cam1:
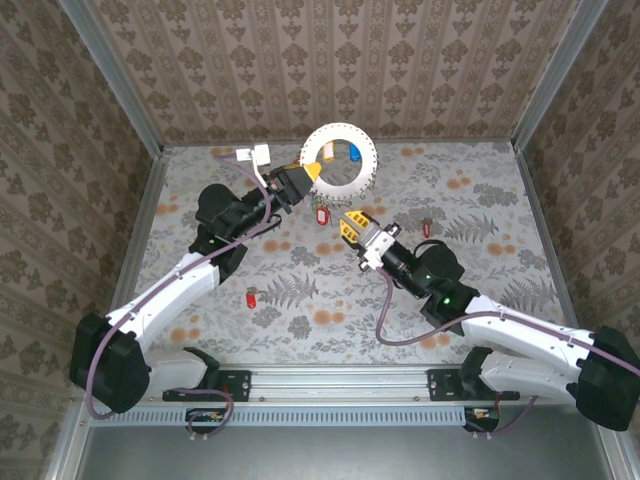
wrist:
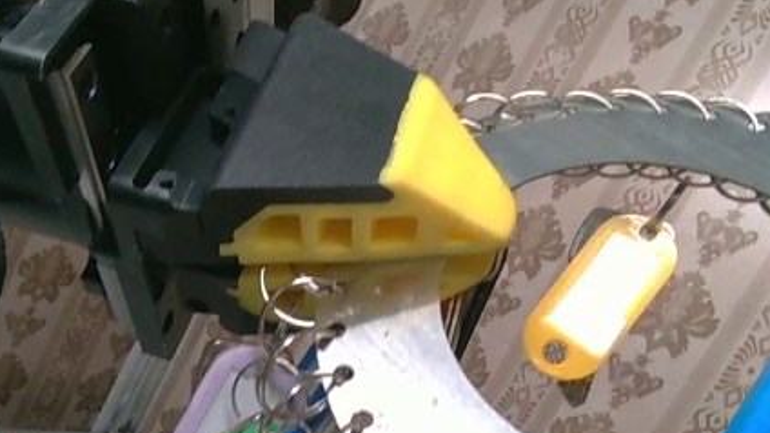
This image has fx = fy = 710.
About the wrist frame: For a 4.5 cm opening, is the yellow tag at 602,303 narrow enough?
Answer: yep
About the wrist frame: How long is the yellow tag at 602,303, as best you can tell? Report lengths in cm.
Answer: roughly 4.4 cm
